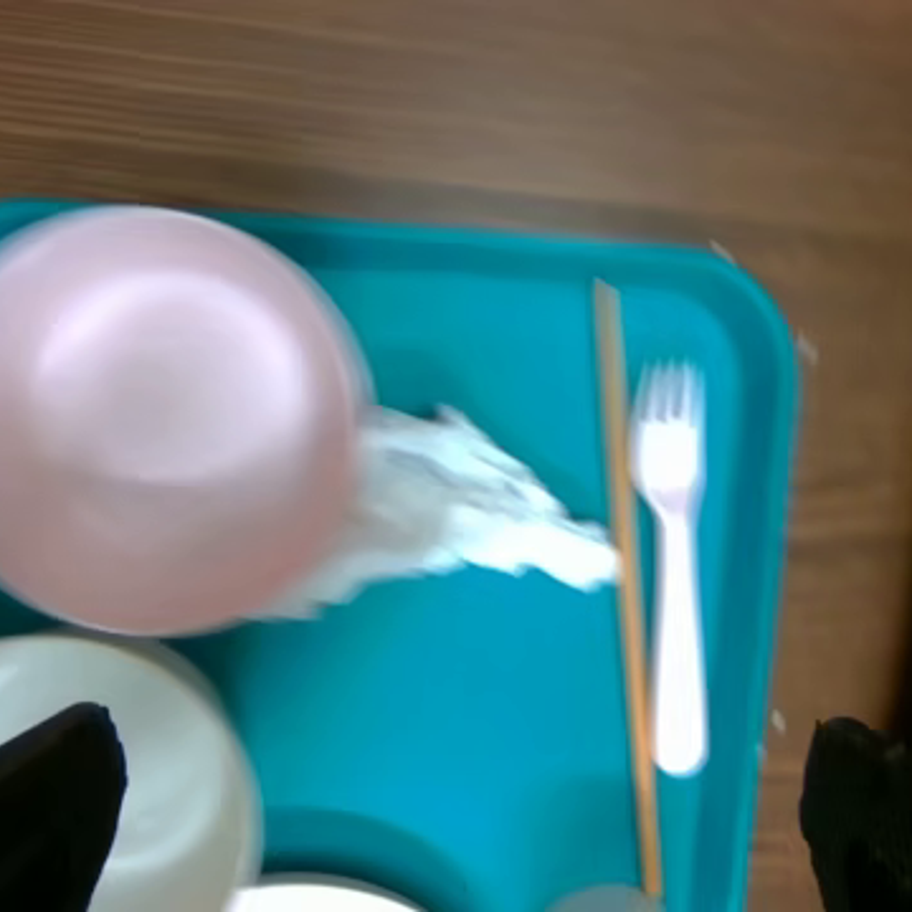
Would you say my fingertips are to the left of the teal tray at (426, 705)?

no

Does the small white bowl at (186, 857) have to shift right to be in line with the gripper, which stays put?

yes

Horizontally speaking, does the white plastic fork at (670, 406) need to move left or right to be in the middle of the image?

left

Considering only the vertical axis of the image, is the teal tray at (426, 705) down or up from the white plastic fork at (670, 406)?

down

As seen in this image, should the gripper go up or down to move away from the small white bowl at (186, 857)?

up

